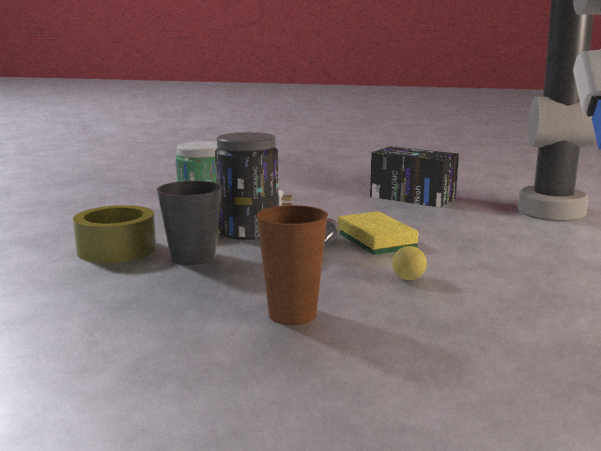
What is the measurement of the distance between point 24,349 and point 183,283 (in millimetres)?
198

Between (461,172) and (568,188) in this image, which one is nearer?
(568,188)

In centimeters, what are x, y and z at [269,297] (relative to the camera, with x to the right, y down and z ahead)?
(-3.0, 7.1, 63.2)

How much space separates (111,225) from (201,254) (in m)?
0.119

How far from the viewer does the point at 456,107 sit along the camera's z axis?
96.32 inches

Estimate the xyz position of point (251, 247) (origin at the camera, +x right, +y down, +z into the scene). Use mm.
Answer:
(-67, 30, 858)

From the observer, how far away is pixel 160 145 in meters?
1.639

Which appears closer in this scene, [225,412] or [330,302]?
[225,412]

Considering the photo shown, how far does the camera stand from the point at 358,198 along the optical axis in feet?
3.640

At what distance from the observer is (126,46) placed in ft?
12.613

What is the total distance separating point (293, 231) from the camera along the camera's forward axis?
0.592 meters

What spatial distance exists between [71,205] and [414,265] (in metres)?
0.625

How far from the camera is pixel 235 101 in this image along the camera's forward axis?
2.690 metres

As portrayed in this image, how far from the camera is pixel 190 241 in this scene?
78.0 cm

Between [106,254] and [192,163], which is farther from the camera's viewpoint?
[192,163]

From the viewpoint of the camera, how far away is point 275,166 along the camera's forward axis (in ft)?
2.892

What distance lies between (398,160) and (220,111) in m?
1.383

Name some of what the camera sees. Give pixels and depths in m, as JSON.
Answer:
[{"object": "ball", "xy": [409, 263], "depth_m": 0.723}]
